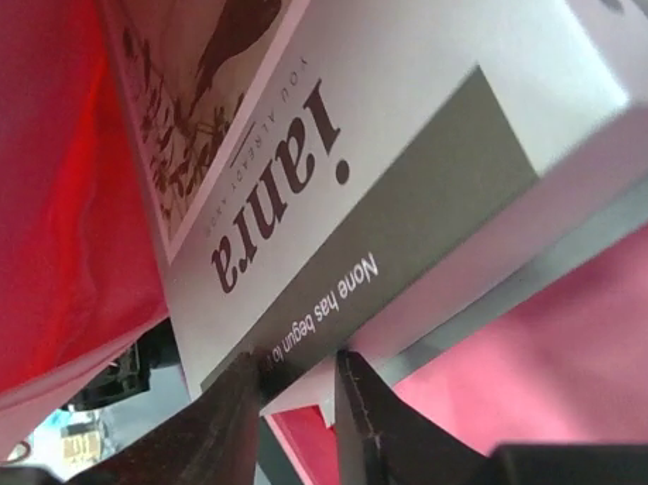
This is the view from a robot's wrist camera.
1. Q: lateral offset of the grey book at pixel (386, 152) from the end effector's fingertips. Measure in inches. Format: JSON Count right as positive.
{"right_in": 0.6}
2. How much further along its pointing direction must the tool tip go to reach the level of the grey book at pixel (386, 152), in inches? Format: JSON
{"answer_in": 0.2}
